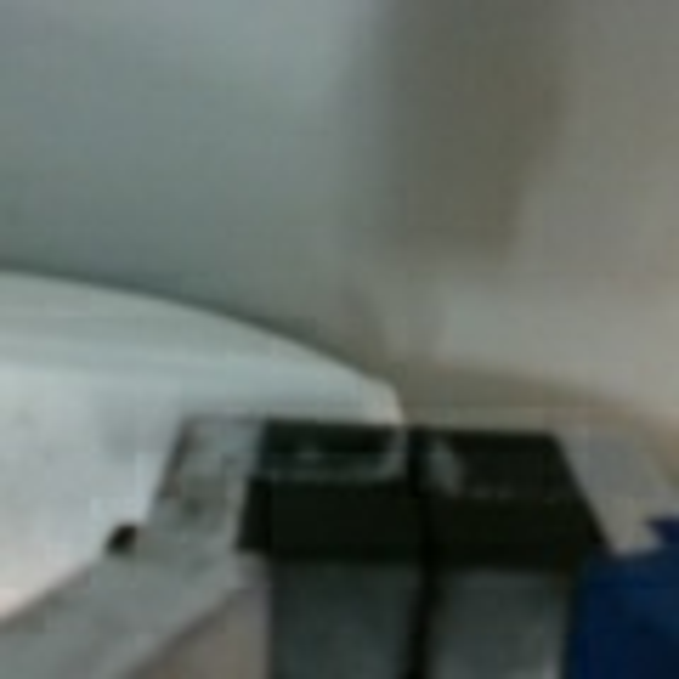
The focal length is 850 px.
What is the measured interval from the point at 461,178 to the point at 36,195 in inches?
1.42

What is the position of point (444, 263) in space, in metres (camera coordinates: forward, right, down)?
(0.076, 0.007, -0.009)

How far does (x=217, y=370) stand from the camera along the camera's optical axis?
65 millimetres

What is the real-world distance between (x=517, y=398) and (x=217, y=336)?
0.029 meters

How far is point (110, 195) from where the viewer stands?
73mm

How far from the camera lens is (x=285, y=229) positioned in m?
0.074

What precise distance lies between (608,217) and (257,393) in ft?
0.111

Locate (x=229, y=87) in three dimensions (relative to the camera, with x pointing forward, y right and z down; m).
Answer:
(0.070, -0.011, -0.023)

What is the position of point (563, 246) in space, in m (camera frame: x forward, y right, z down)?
(0.075, 0.017, -0.010)

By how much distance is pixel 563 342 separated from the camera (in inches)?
3.09

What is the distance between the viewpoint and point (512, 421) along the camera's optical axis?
0.081 meters

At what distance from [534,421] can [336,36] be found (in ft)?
0.127

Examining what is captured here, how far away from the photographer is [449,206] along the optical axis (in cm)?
7.3

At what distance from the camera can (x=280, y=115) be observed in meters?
0.071

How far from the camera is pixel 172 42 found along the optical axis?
0.068 metres

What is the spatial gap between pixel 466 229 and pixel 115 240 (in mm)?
30

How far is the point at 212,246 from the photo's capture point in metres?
0.075
